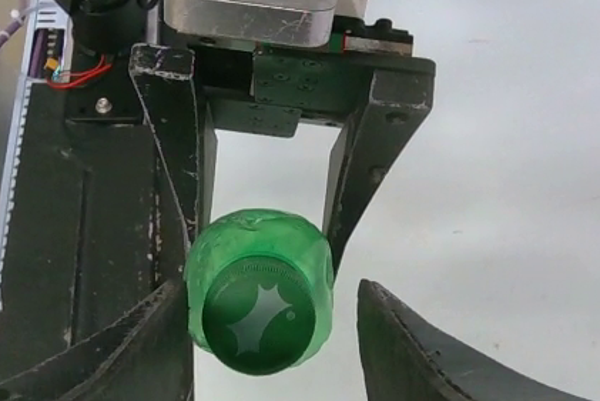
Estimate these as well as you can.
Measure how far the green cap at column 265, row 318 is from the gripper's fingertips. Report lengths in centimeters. 0.8
